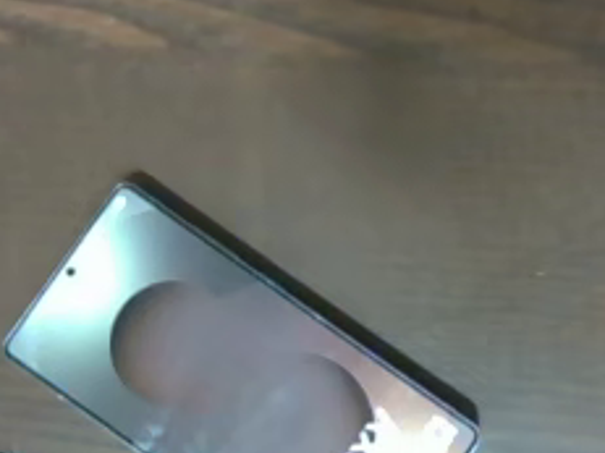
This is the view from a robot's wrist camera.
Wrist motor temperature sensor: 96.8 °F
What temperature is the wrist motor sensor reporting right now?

The wrist motor sensor reads 96.8 °F.

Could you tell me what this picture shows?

A smartphone with a glossy, lit-up screen lies at an angle on a brown wooden surface, partly cut off by the bottom of the picture.

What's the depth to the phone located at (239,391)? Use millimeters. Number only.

319

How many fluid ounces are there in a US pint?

16 fluid ounces

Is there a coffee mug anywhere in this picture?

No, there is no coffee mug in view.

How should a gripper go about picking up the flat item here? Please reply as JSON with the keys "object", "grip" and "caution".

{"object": "phone", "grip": "hold it gently by its two long edges", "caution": "avoid pressing on the screen or dropping it"}

